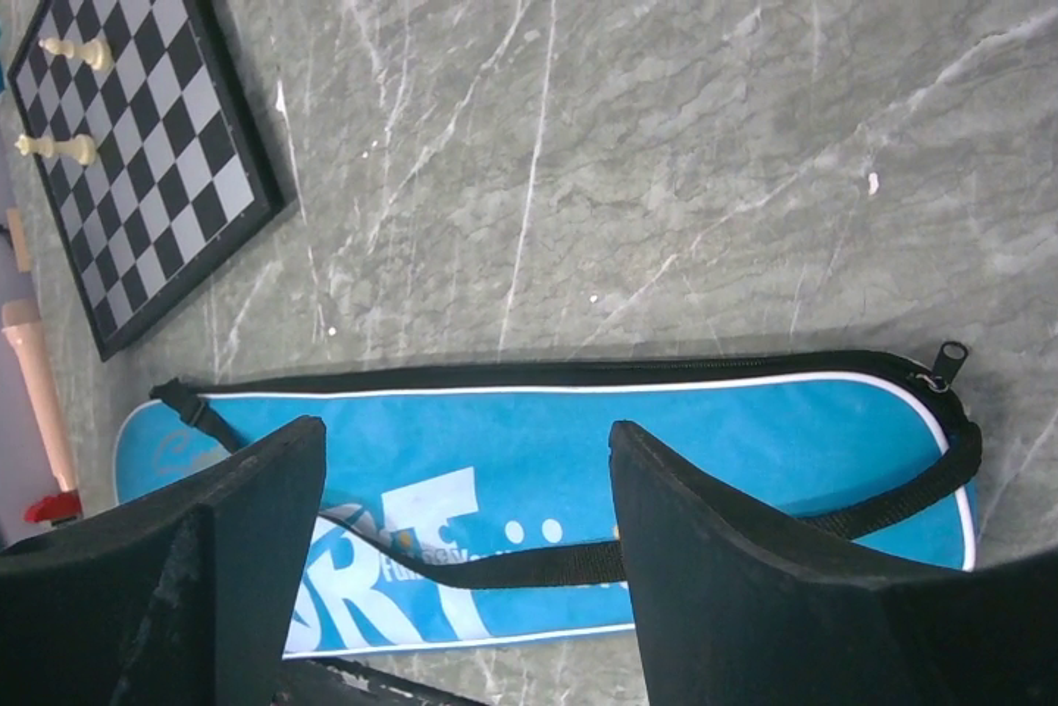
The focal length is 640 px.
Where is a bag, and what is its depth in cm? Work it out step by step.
Location: (466, 547)
Opposite edges: (542, 362), (556, 636)
Size in the image = √((556 − 542)² + (636 − 362)²) = 274 px
True size ≈ 14.6 cm
Distance from the camera = focal length × true size / size in the image = 640 × 14.6 / 274 = 34.1 cm
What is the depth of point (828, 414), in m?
0.241
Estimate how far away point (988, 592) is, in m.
0.040
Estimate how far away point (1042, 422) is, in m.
0.228
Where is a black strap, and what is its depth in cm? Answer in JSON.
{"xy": [575, 565], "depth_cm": 30.8}
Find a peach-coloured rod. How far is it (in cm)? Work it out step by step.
Location: (21, 315)
Opposite edges: (16, 300), (60, 489)
Size in the image = √((60 − 16)² + (489 − 300)²) = 194 px
True size ≈ 23.1 cm
Distance from the camera = focal length × true size / size in the image = 640 × 23.1 / 194 = 76.2 cm
